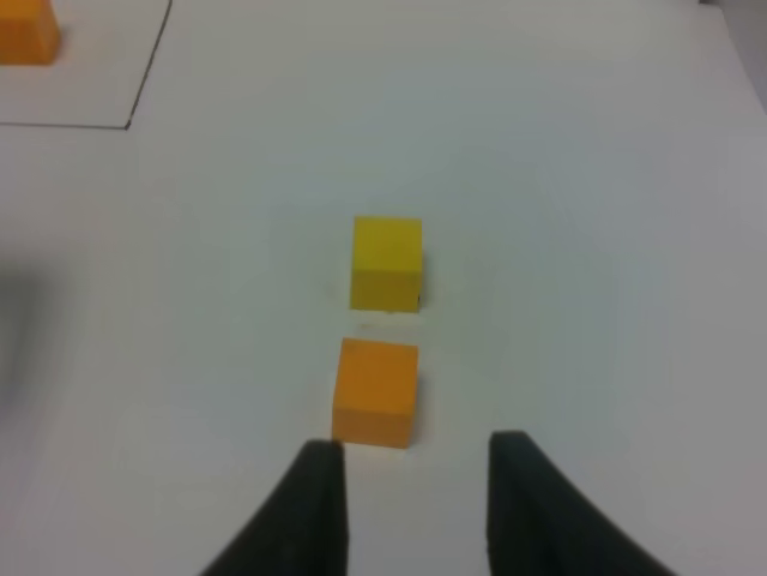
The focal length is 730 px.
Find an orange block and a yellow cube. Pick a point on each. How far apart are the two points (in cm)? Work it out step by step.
Orange block: pixel (376, 383), depth ≈ 36.6 cm
Yellow cube: pixel (387, 261), depth ≈ 41.5 cm
Offset in the image plane ≈ 6.4 cm
Depth offset = 41.5 − 36.6 = 4.9 cm
Total distance = √(offset in the image plane² + depth offset²) = √(6.4² + 4.9²) = 8.1 cm
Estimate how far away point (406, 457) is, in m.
0.39
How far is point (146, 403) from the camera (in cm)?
39.5
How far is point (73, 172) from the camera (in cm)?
49.9
